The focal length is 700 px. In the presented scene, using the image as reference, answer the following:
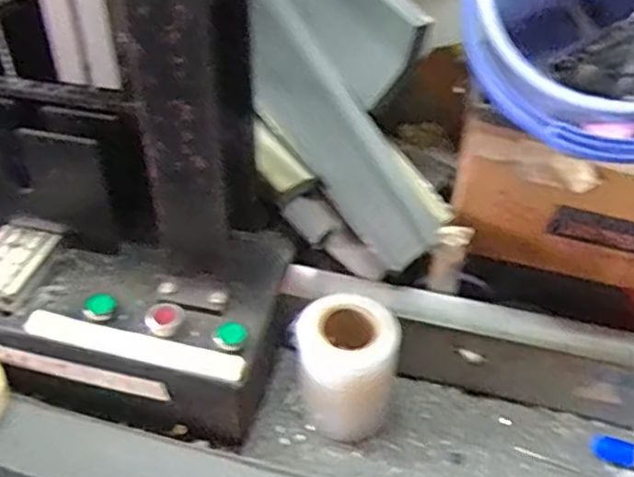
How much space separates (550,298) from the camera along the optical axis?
72.8 cm

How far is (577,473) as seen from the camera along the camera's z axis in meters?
0.609

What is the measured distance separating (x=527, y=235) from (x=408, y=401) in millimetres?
191

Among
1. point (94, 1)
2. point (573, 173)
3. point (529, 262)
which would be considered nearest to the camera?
point (94, 1)

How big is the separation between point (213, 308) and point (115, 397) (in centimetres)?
11.8

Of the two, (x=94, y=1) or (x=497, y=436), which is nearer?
(x=94, y=1)

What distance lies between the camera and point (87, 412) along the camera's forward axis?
63.6 cm

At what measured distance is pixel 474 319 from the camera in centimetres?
63.5

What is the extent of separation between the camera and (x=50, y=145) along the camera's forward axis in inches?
25.37

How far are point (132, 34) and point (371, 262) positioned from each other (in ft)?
1.048

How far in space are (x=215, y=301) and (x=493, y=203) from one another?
271 millimetres

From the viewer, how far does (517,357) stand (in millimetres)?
629

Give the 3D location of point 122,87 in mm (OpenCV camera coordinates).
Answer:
(-162, -126, 573)

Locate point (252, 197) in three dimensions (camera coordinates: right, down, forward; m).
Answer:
(-0.063, -0.040, 0.676)

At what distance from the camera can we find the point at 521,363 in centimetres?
63.1

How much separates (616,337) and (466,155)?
0.659 feet

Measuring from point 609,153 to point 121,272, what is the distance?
0.439m

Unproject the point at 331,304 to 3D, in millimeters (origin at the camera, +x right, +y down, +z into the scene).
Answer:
(12, 57, 608)

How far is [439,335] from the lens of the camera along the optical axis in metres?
0.637

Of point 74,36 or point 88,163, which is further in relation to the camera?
point 88,163

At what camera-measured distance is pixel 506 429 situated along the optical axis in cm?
64.0

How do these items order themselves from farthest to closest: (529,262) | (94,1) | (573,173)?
(529,262) → (573,173) → (94,1)
